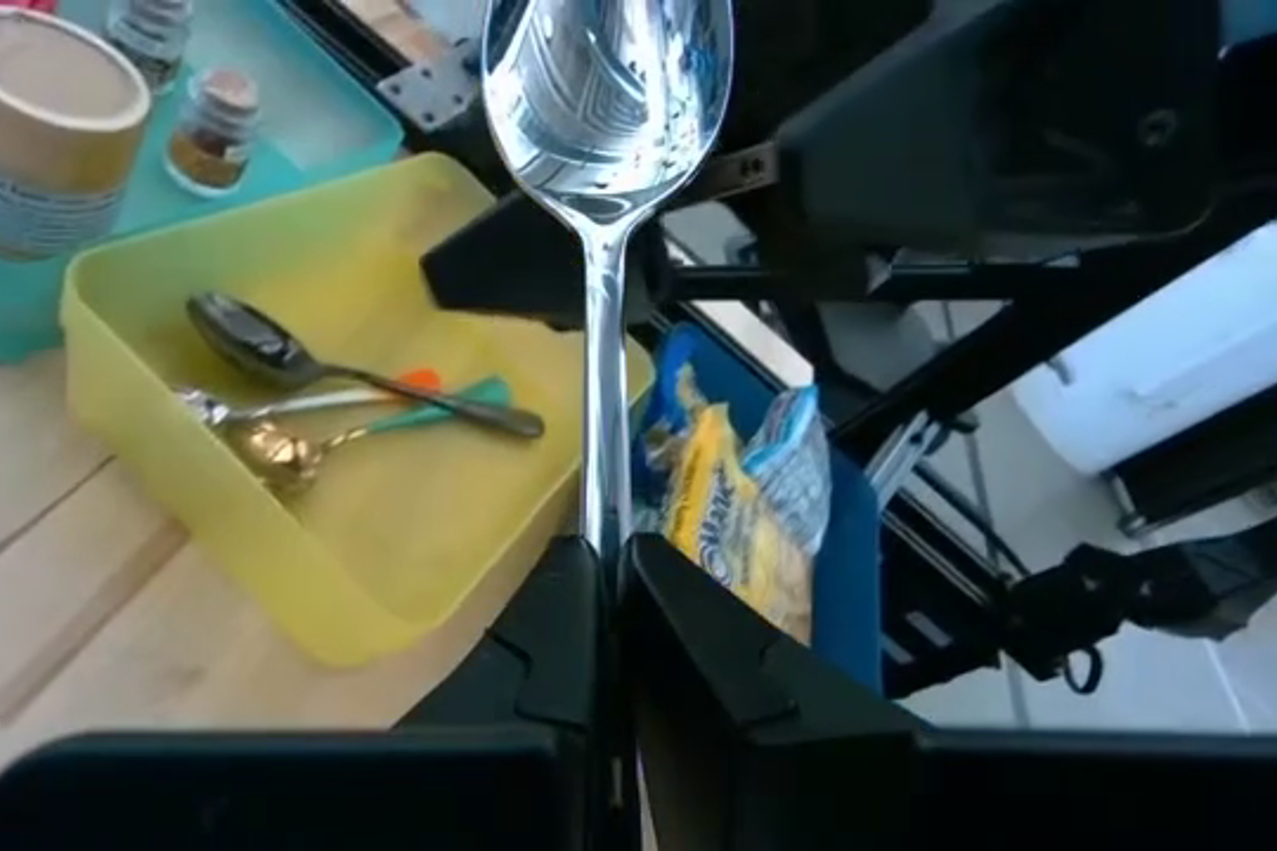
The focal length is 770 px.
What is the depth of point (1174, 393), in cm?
342.0
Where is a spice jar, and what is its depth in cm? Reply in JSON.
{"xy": [204, 157], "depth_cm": 39.0}
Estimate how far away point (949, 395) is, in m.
0.537
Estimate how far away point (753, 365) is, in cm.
62.4
